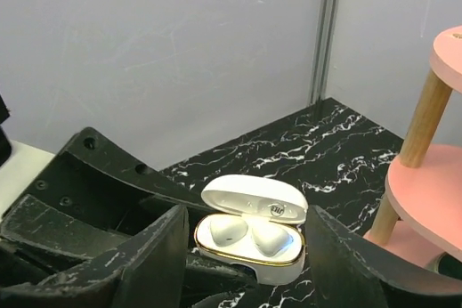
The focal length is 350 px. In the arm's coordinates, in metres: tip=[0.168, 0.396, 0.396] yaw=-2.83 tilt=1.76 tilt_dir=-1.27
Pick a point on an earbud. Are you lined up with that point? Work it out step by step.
Earbud: pixel (228, 228)
Where the gripper would land if it went straight down: (245, 241)
Gap right in the picture ≈ -0.008 m
Gap up in the picture ≈ 0.005 m
Picture right, in the arm's axes = (cos(yaw), sin(yaw)) = (cos(-2.83), sin(-2.83)) = (-0.952, -0.307)
Picture up, in the arm's axes = (-sin(yaw), cos(yaw)) = (0.307, -0.952)
Move = gap right * picture right + gap up * picture up = -0.008 * (-0.952, -0.307) + 0.005 * (0.307, -0.952) = (0.009, -0.002) m
New position = tip + move = (0.168, 0.396) + (0.009, -0.002) = (0.177, 0.394) m
Length of the move = sqrt(0.009^2 + (-0.002)^2) = 0.009 m
Lined up (within 0.02 m)? 0.009 < 0.02, so yes
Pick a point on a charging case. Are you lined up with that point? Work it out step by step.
Charging case: pixel (269, 204)
Where the gripper would land if it went straight down: (245, 241)
Gap right in the picture ≈ 0.011 m
Gap up in the picture ≈ 0.011 m
Picture right, in the arm's axes = (cos(yaw), sin(yaw)) = (cos(-2.83), sin(-2.83)) = (-0.952, -0.307)
Picture up, in the arm's axes = (-sin(yaw), cos(yaw)) = (0.307, -0.952)
Move = gap right * picture right + gap up * picture up = 0.011 * (-0.952, -0.307) + 0.011 * (0.307, -0.952) = (-0.007, -0.014) m
New position = tip + move = (0.168, 0.396) + (-0.007, -0.014) = (0.161, 0.382) m
Length of the move = sqrt((-0.007)^2 + (-0.014)^2) = 0.016 m
Lined up (within 0.02 m)? 0.016 < 0.02, so yes
